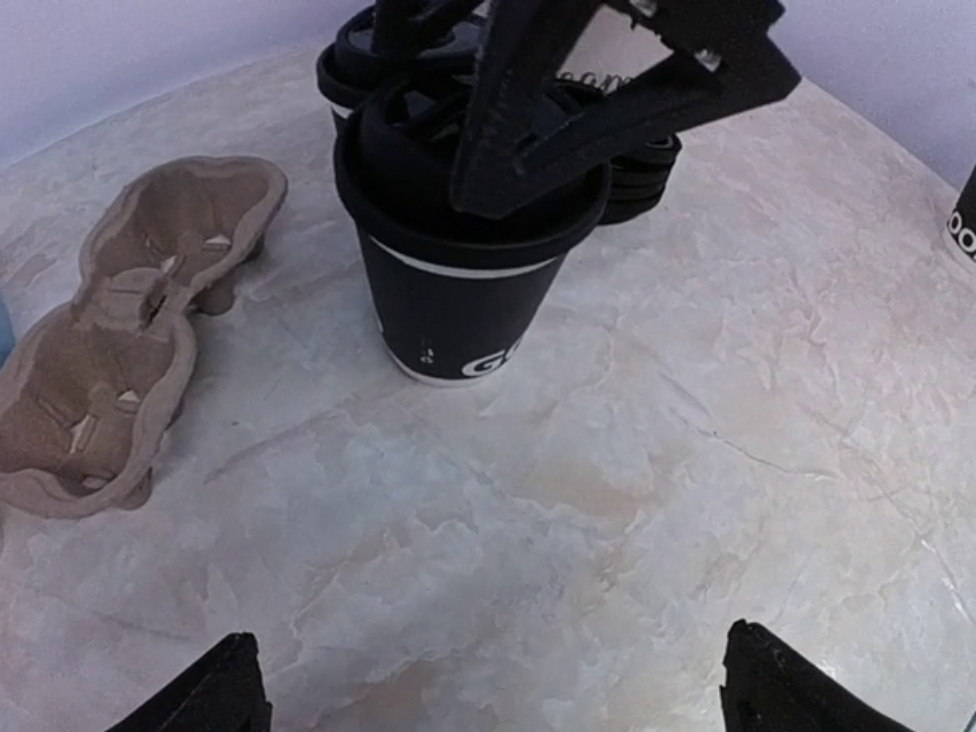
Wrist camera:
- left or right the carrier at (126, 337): left
